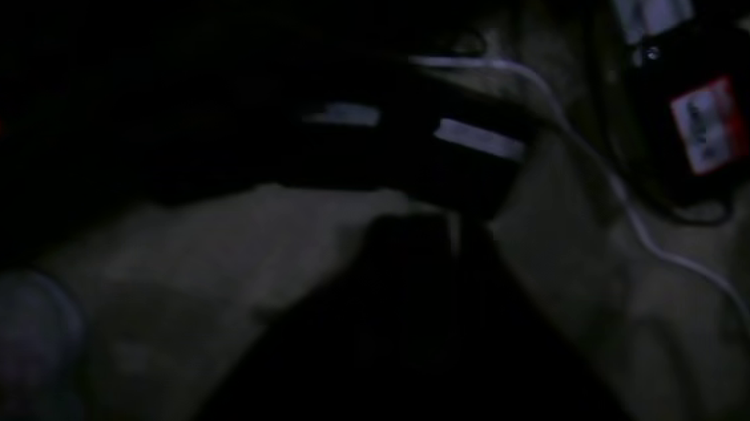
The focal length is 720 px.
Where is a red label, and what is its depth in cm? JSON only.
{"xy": [704, 125], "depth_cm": 62.4}
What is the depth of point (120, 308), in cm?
75.7
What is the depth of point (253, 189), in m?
0.693
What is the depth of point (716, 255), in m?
0.809
